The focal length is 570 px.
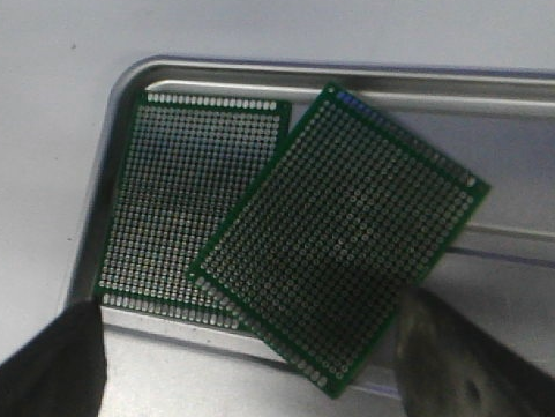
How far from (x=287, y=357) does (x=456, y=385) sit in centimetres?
8.7

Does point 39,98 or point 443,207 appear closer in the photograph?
point 443,207

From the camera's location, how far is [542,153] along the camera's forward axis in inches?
7.05

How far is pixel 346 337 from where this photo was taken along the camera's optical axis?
179 millimetres

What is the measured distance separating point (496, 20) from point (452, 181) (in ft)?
0.19

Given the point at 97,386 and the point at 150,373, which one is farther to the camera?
the point at 150,373

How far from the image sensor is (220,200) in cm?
19.8

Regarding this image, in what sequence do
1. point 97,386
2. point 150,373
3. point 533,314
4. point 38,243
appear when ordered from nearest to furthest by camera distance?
point 97,386, point 533,314, point 150,373, point 38,243

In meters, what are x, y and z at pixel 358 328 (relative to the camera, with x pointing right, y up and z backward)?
(0.025, -0.037, -0.179)

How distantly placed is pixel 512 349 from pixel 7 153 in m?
0.20

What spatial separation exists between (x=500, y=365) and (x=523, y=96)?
0.389 ft

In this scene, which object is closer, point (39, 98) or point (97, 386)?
point (97, 386)

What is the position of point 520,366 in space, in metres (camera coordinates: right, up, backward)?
(0.035, -0.023, -0.087)

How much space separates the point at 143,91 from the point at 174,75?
0.046ft

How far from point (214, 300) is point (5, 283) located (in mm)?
86

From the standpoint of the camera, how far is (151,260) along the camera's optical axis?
0.20 m

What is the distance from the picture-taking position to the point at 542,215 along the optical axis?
0.18 meters

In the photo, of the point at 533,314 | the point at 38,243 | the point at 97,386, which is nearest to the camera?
the point at 97,386

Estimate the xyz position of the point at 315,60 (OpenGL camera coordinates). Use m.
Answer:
(0.014, 0.053, -0.204)

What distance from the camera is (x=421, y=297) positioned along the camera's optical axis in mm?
117

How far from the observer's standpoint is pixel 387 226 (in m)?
0.18

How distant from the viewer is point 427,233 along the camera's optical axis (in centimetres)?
18.0

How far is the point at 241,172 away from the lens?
19.8cm
